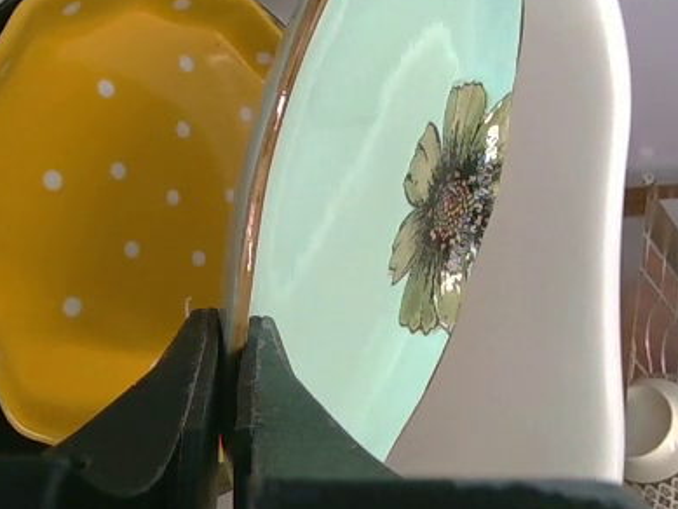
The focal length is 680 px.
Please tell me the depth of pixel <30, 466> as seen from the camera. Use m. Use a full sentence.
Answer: Along the camera's viewing axis, pixel <30, 466> is 0.033 m out.
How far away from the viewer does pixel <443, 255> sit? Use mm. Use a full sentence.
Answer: Pixel <443, 255> has a depth from the camera of 245 mm.
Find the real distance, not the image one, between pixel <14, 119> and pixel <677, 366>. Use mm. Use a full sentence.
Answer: The actual distance between pixel <14, 119> and pixel <677, 366> is close to 626 mm.
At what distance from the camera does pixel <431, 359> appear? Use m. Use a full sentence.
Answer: The camera sees pixel <431, 359> at a depth of 0.256 m.
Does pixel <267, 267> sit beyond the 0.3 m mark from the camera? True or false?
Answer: false
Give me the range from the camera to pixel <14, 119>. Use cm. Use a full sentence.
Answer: From the lens, pixel <14, 119> is about 21.7 cm away.
